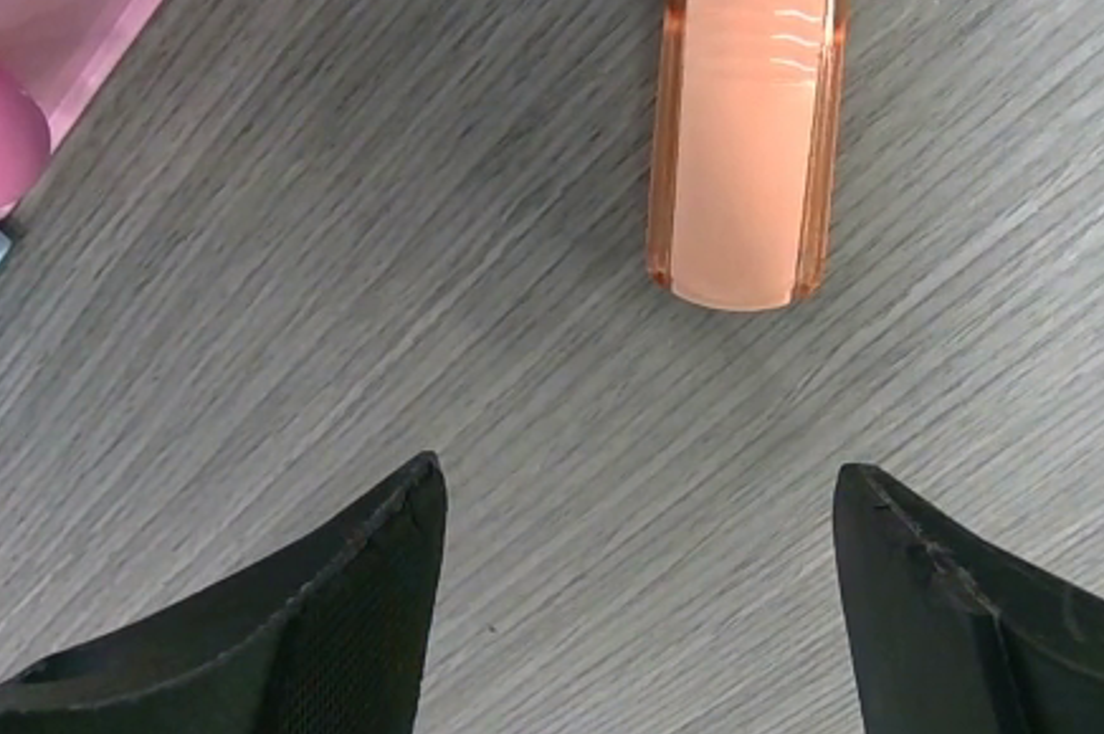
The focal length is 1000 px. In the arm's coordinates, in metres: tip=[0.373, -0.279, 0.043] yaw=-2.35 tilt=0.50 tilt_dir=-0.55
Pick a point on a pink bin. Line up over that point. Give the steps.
Pink bin: pixel (8, 21)
Spot straight below the gripper: (668, 402)
Offset right in the image ≈ -0.076 m
Offset up in the image ≈ 0.066 m
Image right, in the arm's axes = (cos(yaw), sin(yaw)) = (cos(-2.35), sin(-2.35)) = (-0.703, -0.711)
Image up, in the arm's axes = (-sin(yaw), cos(yaw)) = (0.711, -0.703)
Move = offset right × image right + offset up × image up = -0.076 × (-0.703, -0.711) + 0.066 × (0.711, -0.703) = (0.100, 0.008) m
Target = tip + move = (0.373, -0.279) + (0.100, 0.008) = (0.473, -0.271) m
Distance to move = √(0.100² + 0.008²) = 0.100 m
Lined up already (within 0.02 m)? 0.100 ≥ 0.02, so no
